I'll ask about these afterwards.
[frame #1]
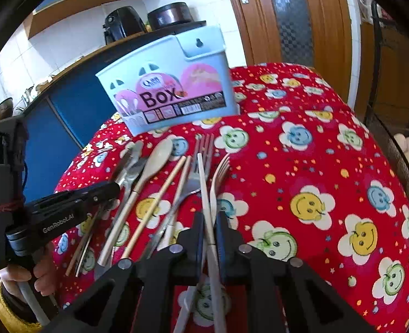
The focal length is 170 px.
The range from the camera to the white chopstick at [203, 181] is 145 mm.
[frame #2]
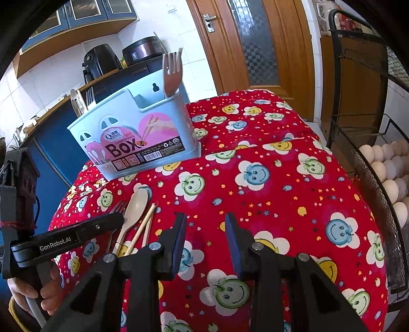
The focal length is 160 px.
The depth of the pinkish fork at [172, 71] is 133 mm.
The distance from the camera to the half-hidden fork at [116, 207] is 196 mm.
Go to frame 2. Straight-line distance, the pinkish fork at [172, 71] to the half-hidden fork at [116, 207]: 189 mm.
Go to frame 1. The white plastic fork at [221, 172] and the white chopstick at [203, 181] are 22 mm apart.
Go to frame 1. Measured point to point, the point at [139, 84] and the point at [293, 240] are 242 mm apart.
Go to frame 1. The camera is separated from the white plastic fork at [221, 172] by 158 mm.
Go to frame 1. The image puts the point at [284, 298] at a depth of 53 mm.
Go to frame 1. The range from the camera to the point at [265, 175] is 145 mm.
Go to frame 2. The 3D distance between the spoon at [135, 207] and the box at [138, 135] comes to 93 mm.
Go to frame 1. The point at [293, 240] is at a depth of 98 mm.
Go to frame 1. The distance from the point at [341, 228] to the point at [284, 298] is 73 mm.
